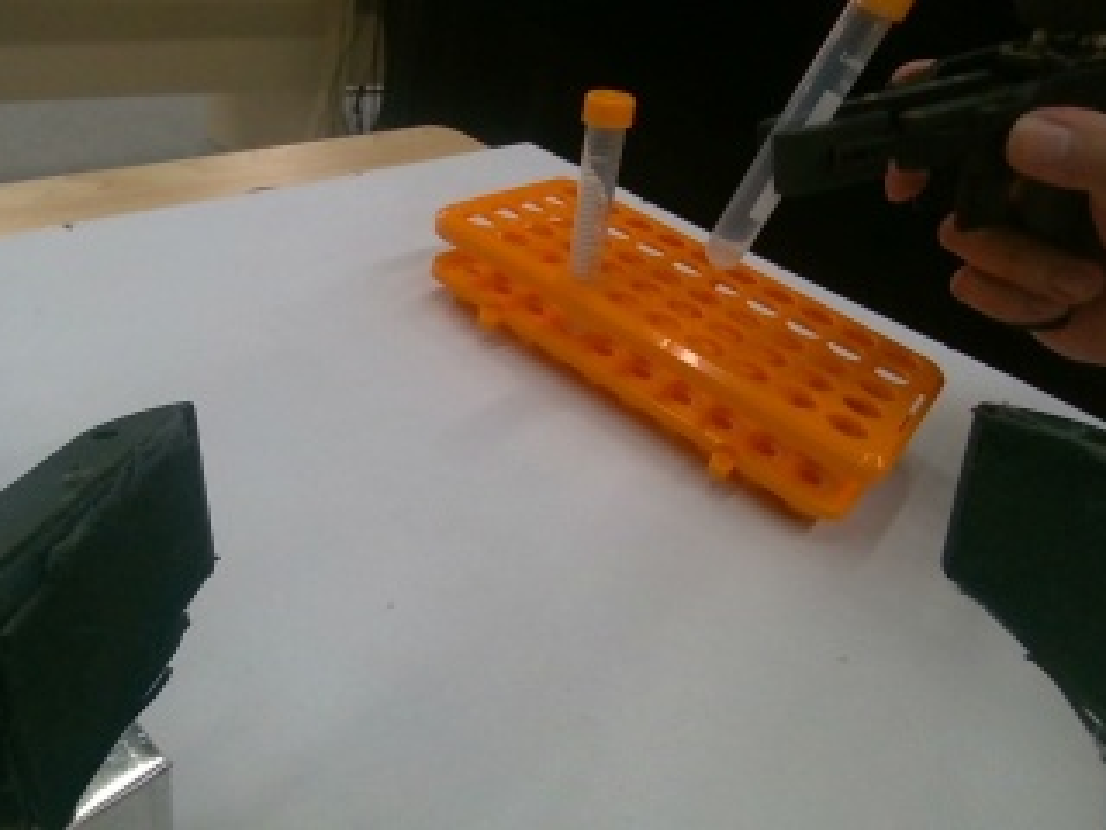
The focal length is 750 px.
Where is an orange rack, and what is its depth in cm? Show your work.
Location: (758, 375)
Endpoints: (435, 221), (898, 457)
Span in the image = √((898 - 435)² + (457 - 221)²) = 520 px
Real span ≈ 24.0 cm
Distance from the camera = focal length × real span / span in the image = 750 × 24.0 / 520 = 34.6 cm
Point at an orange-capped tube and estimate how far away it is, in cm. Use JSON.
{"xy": [606, 115], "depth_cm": 31.0}
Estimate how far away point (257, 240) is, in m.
0.42
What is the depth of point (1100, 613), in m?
0.07
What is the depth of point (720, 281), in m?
0.40
